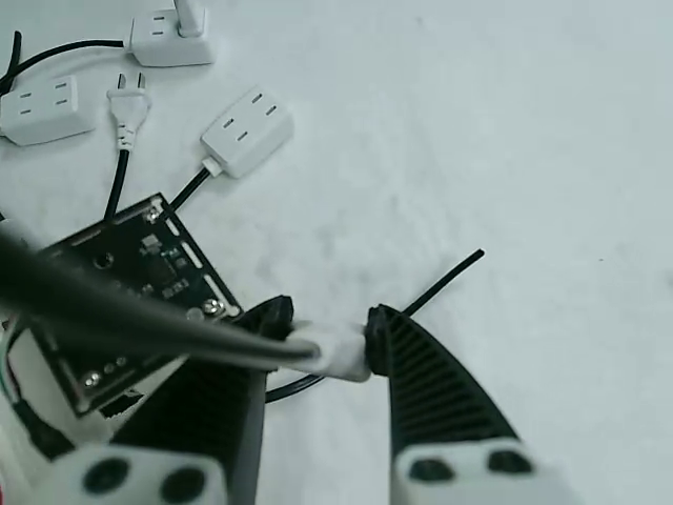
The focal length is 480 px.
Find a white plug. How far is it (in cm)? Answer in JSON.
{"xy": [169, 37], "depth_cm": 28.2}
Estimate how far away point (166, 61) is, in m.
0.296
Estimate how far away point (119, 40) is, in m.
0.315
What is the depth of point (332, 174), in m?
0.271
